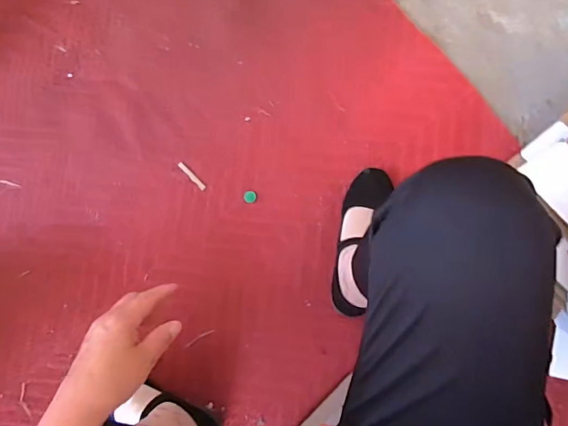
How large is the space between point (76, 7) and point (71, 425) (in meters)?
0.744

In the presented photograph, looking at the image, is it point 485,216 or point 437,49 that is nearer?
point 485,216

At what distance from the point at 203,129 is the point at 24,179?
13.80 inches

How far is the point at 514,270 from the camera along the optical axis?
32.5 cm

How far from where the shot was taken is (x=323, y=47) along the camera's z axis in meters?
0.783

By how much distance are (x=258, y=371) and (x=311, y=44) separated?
582 millimetres

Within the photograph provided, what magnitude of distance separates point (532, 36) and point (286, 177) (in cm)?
50.3

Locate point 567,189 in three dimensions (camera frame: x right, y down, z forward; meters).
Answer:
(0.373, -0.034, 0.605)

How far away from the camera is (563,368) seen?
0.725 meters

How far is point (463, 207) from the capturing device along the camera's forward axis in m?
0.330

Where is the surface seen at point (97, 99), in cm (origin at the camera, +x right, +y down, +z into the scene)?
(-35.1, -21.4, 78.5)

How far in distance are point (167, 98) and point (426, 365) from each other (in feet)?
2.084

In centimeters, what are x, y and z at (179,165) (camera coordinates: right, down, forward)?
(-19.1, -8.8, 77.5)

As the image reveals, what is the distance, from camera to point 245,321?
749 mm

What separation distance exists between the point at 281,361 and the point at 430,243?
47.9cm

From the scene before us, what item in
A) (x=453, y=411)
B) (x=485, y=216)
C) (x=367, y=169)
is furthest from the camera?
(x=367, y=169)

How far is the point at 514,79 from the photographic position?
784mm

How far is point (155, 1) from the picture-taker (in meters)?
0.790

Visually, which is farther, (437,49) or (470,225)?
(437,49)

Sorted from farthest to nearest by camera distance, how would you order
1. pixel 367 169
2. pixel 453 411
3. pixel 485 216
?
pixel 367 169 > pixel 453 411 > pixel 485 216

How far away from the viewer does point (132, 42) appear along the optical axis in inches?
31.19

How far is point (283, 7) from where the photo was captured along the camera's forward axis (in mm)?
787
